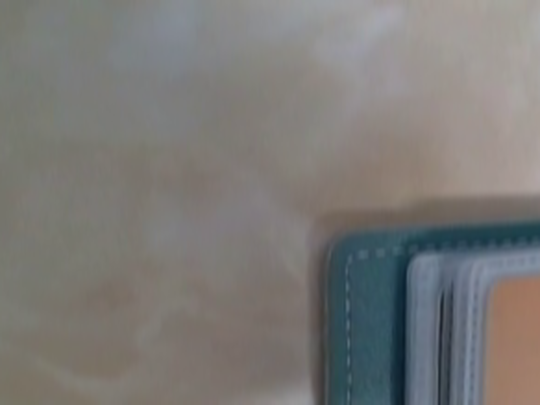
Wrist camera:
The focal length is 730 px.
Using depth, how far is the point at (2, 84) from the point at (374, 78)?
Approx. 5.1cm
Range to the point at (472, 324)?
Approx. 10.7cm
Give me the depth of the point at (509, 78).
Approx. 12.1cm
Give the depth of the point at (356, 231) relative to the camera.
Approx. 11.4cm
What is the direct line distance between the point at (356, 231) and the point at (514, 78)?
Approx. 3.9cm
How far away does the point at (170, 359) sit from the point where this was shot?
Approx. 10.7cm
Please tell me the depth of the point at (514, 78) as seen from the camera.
Approx. 12.1cm
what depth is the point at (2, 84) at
Approx. 9.7cm
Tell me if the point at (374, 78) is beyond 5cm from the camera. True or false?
True
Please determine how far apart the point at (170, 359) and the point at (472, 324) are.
Approx. 4.5cm
